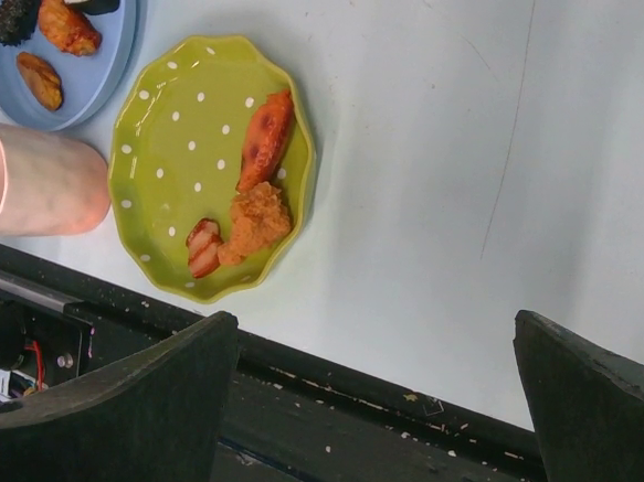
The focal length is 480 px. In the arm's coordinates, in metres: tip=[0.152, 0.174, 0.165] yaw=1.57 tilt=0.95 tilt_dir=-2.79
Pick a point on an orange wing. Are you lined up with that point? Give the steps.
Orange wing: pixel (267, 131)
Going straight down, the gripper lands at: (488, 292)
Gap right in the picture ≈ -0.136 m
Gap up in the picture ≈ 0.104 m
Picture right, in the arm's axes = (cos(yaw), sin(yaw)) = (cos(1.57), sin(1.57)) = (0.001, 1.000)
Picture up, in the arm's axes = (-sin(yaw), cos(yaw)) = (-1.000, 0.001)
Move = gap right * picture right + gap up * picture up = -0.136 * (0.001, 1.000) + 0.104 * (-1.000, 0.001) = (-0.104, -0.136) m
Target = tip + move = (0.152, 0.174) + (-0.104, -0.136) = (0.048, 0.038) m
Length of the move = sqrt((-0.104)^2 + (-0.136)^2) = 0.171 m
Lined up (within 0.02 m)? 0.171 >= 0.02, so no
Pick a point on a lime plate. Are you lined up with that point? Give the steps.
Lime plate: pixel (199, 93)
Going straight down, the gripper lands at: (488, 292)
Gap right in the picture ≈ -0.218 m
Gap up in the picture ≈ 0.149 m
Picture right, in the arm's axes = (cos(yaw), sin(yaw)) = (cos(1.57), sin(1.57)) = (0.001, 1.000)
Picture up, in the arm's axes = (-sin(yaw), cos(yaw)) = (-1.000, 0.001)
Move = gap right * picture right + gap up * picture up = -0.218 * (0.001, 1.000) + 0.149 * (-1.000, 0.001) = (-0.149, -0.218) m
Target = tip + move = (0.152, 0.174) + (-0.149, -0.218) = (0.003, -0.044) m
Length of the move = sqrt((-0.149)^2 + (-0.218)^2) = 0.264 m
Lined up (within 0.02 m)? 0.264 >= 0.02, so no
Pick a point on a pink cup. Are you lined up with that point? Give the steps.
Pink cup: pixel (23, 177)
Going straight down, the gripper lands at: (488, 292)
Gap right in the picture ≈ -0.322 m
Gap up in the picture ≈ 0.081 m
Picture right, in the arm's axes = (cos(yaw), sin(yaw)) = (cos(1.57), sin(1.57)) = (0.001, 1.000)
Picture up, in the arm's axes = (-sin(yaw), cos(yaw)) = (-1.000, 0.001)
Move = gap right * picture right + gap up * picture up = -0.322 * (0.001, 1.000) + 0.081 * (-1.000, 0.001) = (-0.081, -0.322) m
Target = tip + move = (0.152, 0.174) + (-0.081, -0.322) = (0.071, -0.148) m
Length of the move = sqrt((-0.081)^2 + (-0.322)^2) = 0.332 m
Lined up (within 0.02 m)? 0.332 >= 0.02, so no
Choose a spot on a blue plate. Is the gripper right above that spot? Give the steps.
Blue plate: pixel (88, 74)
Going straight down, the gripper lands at: (488, 292)
Gap right in the picture ≈ -0.350 m
Gap up in the picture ≈ 0.186 m
Picture right, in the arm's axes = (cos(yaw), sin(yaw)) = (cos(1.57), sin(1.57)) = (0.001, 1.000)
Picture up, in the arm's axes = (-sin(yaw), cos(yaw)) = (-1.000, 0.001)
Move = gap right * picture right + gap up * picture up = -0.350 * (0.001, 1.000) + 0.186 * (-1.000, 0.001) = (-0.186, -0.350) m
Target = tip + move = (0.152, 0.174) + (-0.186, -0.350) = (-0.034, -0.176) m
Length of the move = sqrt((-0.186)^2 + (-0.350)^2) = 0.396 m
Lined up (within 0.02 m)? 0.396 >= 0.02, so no
